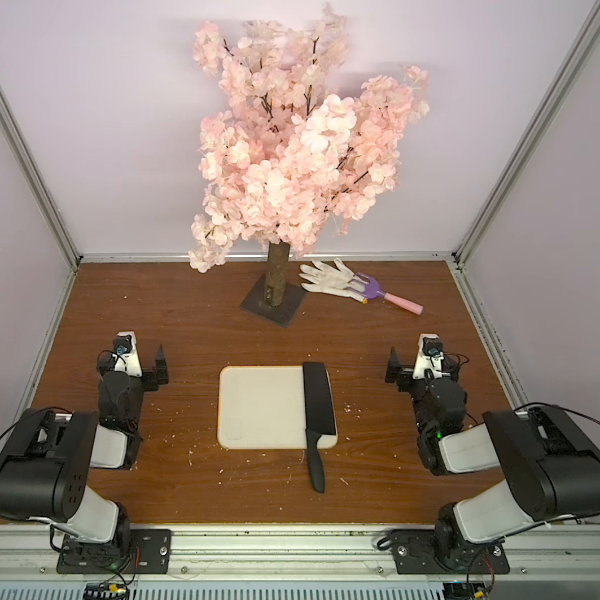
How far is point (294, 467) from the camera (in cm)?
84.7
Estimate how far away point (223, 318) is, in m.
1.105
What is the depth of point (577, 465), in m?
0.458
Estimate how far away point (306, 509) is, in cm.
79.6
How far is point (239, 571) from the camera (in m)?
0.741
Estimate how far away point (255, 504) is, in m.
0.802
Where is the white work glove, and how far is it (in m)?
(317, 275), 1.187 m
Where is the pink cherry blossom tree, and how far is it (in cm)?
(286, 157), 61.7 cm
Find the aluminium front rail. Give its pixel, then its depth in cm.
(566, 551), 75.8 cm
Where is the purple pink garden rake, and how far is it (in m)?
(373, 290), 1.136 m
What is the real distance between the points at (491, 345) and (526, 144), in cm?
49.6
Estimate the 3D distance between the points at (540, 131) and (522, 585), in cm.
91.9
